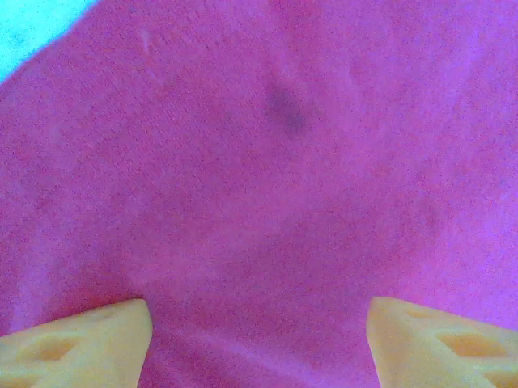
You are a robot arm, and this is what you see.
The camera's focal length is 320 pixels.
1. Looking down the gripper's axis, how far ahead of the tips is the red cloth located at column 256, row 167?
0.014 m.
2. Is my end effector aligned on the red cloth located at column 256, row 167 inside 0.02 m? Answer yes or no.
No.
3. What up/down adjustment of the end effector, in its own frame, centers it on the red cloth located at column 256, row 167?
Up 0.041 m.
